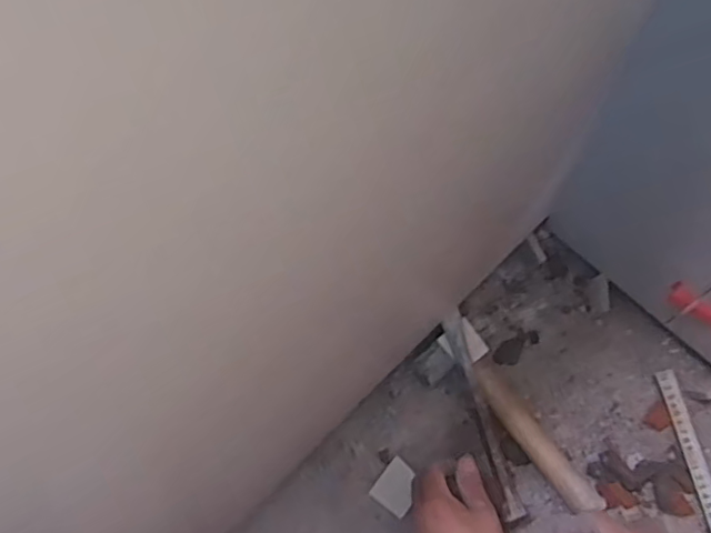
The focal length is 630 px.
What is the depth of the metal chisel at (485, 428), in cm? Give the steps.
Endpoints: (447, 314), (517, 522)
Actual size ≈ 23.0 cm
Size in pixels = √((517 - 447)² + (522 - 314)²) = 219 px
Distance from the camera = focal length × actual size / size in pixels = 630 × 23.0 / 219 = 66.2 cm
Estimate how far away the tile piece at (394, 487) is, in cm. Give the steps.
Endpoints: (412, 469), (383, 507)
Actual size ≈ 5.1 cm
Size in pixels = √((412 - 383)² + (507 - 469)²) = 48 px
Distance from the camera = focal length × actual size / size in pixels = 630 × 5.1 / 48 = 66.9 cm
